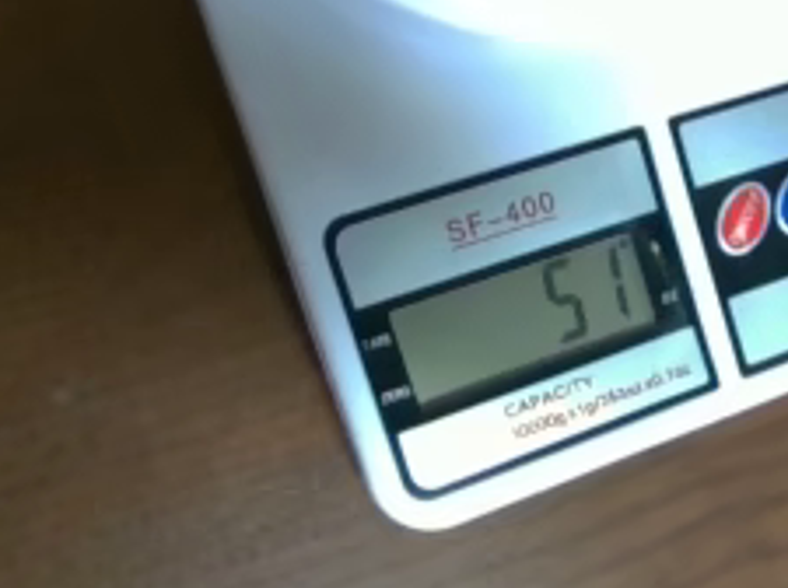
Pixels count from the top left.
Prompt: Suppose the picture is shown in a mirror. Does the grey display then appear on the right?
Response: no

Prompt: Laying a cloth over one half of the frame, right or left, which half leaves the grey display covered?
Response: right

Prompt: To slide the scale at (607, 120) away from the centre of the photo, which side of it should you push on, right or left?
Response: left

